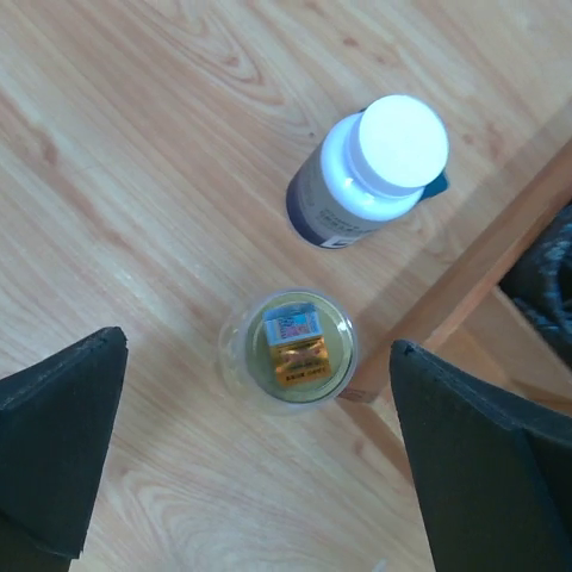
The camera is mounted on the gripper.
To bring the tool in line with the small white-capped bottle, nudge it right.
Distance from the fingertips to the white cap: 0.100 metres.
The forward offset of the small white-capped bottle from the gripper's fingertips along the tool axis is 0.070 metres.
